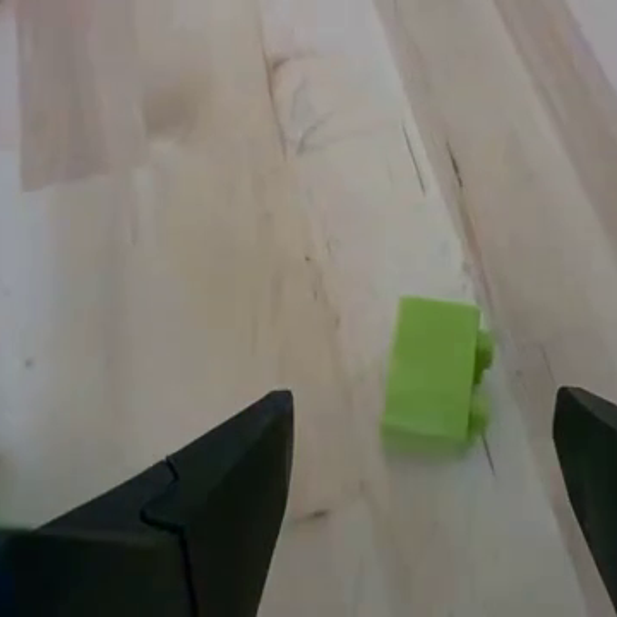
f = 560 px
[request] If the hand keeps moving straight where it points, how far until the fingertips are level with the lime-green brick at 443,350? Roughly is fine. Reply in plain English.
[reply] Roughly 20 mm.
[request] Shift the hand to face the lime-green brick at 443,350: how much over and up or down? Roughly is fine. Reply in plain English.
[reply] 5 mm right and 4 mm up, then it's aligned.
